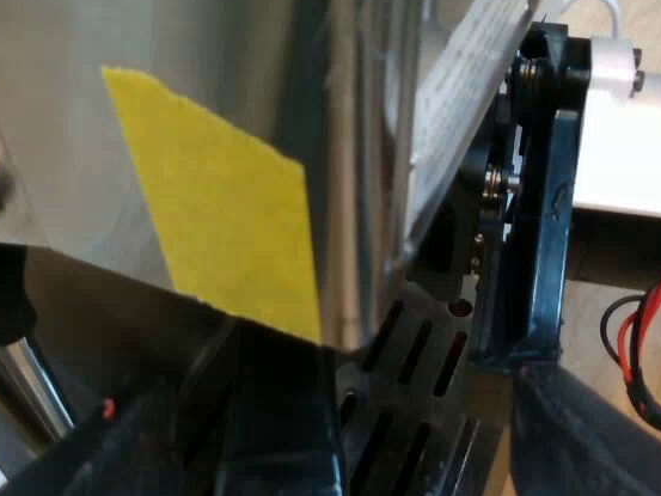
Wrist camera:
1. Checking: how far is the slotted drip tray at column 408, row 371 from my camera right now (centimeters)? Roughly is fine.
about 30 cm
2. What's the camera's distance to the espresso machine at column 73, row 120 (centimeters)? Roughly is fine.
about 10 cm
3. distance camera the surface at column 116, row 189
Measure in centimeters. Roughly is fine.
about 10 cm
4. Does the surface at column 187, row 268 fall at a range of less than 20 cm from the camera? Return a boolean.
true
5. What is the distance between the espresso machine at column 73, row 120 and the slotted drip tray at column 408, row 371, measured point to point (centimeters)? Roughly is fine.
about 22 cm
